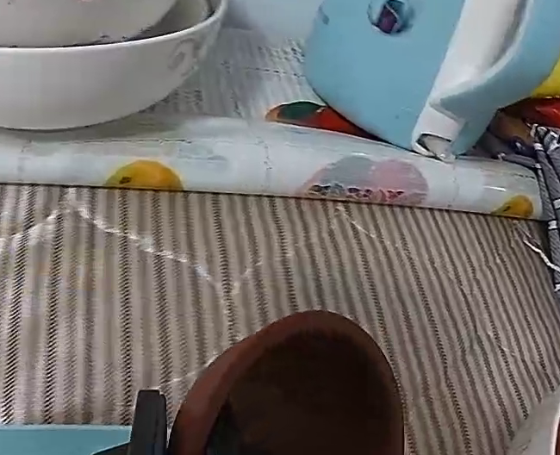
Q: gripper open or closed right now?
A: Can't tell, only a black piece that may be a finger shows at the bottom edge.
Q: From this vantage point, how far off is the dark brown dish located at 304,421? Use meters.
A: 0.133 metres
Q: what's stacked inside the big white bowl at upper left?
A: another white bowl
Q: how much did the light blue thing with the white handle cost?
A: Can't tell its price from a photo.
